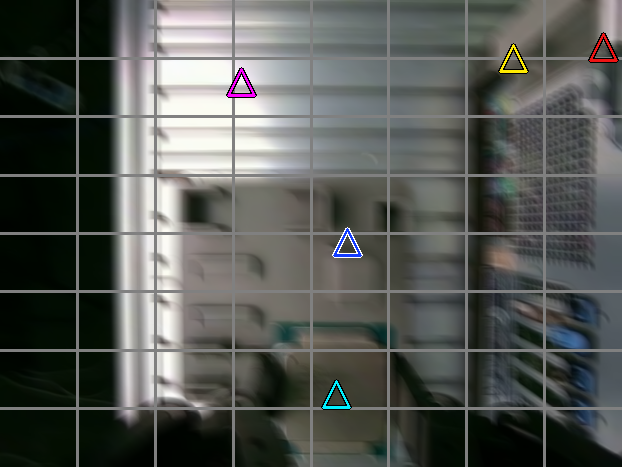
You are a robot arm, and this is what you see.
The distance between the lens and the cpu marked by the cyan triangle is 14.6 cm.
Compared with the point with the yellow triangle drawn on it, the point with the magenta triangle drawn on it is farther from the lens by 8.0 cm.
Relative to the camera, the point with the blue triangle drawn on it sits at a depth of 36.2 cm.
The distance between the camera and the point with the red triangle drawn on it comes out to 20.8 cm.
